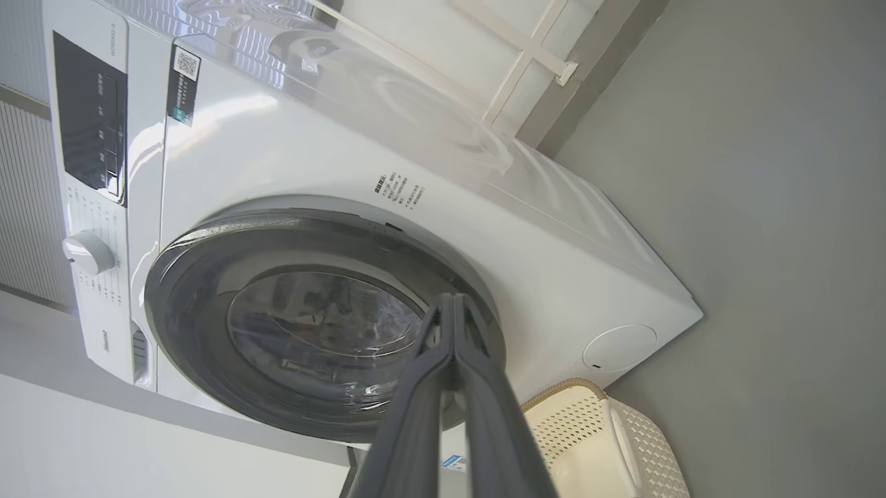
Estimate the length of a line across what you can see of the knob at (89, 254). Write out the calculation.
Real size ≈ 5.1 cm
Edges: (78, 232), (98, 273)
Size in the image = sqrt((98 - 78)^2 + (273 - 232)^2) = 46 px
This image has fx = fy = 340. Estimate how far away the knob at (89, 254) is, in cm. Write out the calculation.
Depth = focal length * real size / size in the image = 340 * 5.1 / 46 = 37.7 cm
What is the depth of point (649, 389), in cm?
48.8
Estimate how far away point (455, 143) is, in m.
0.433
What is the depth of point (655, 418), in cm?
46.2
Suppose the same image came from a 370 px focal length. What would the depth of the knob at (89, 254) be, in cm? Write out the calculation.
Depth = focal length * real size / size in the image = 370 * 5.1 / 46 = 41.0 cm
